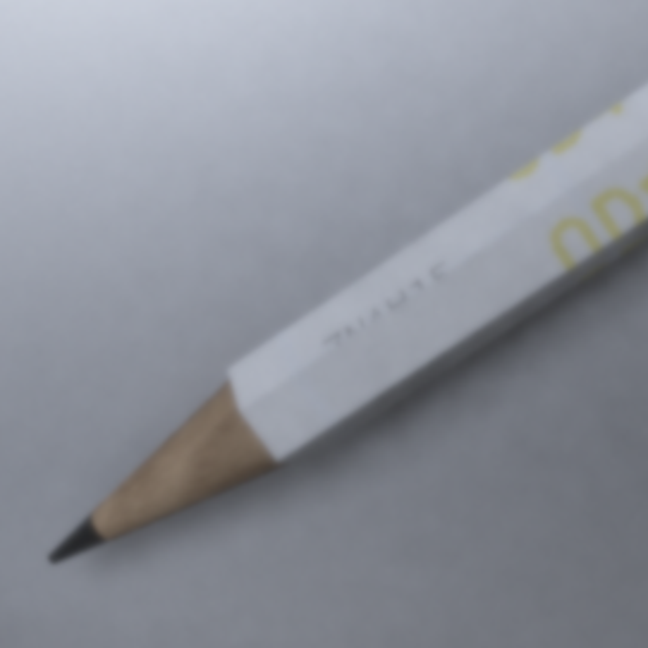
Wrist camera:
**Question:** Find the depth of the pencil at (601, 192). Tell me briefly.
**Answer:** That's 89mm.

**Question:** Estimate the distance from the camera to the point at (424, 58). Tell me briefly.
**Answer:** I'd say 97mm.

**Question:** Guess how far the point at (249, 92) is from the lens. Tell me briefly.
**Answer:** 98mm from the camera.

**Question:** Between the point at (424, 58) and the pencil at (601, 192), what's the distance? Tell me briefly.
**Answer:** Roughly 18mm.

